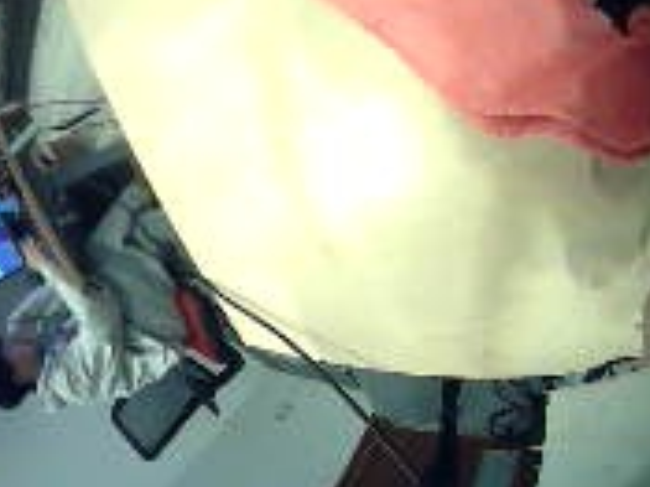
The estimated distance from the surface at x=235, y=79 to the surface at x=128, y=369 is 41 inches.
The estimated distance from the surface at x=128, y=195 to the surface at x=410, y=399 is 44 inches.
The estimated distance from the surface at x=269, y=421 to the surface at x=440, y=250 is 70 inches.
